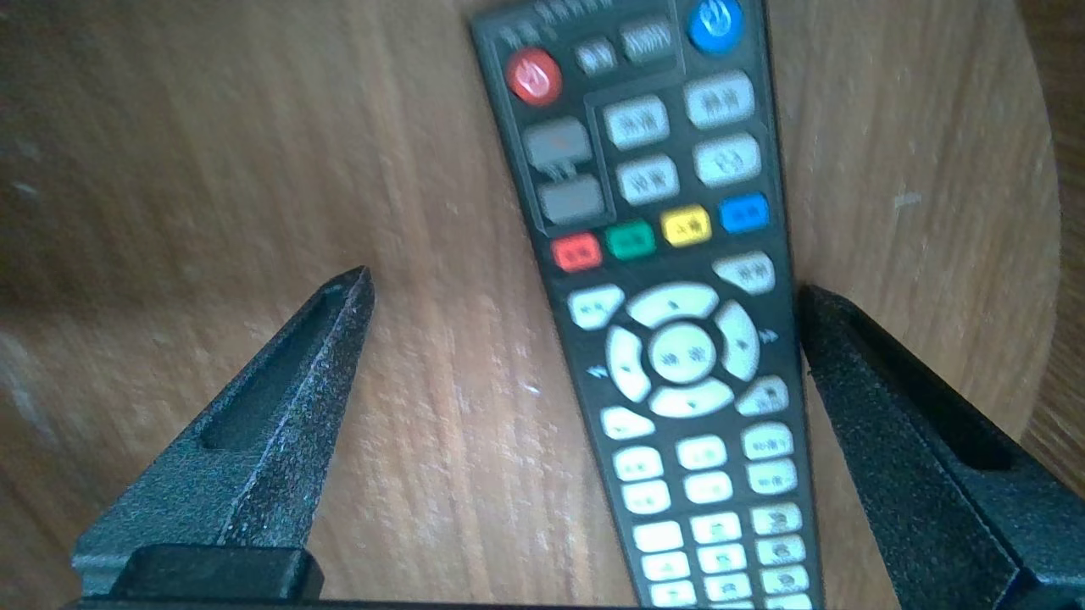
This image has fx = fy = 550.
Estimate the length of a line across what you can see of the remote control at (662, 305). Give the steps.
True span ≈ 5.3 cm
Opposite edges: (555, 316), (792, 292)
Apparent span = √((792 - 555)² + (316 - 292)²) = 238 px
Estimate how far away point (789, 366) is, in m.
0.129
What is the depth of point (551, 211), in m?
0.118
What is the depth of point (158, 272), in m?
0.138
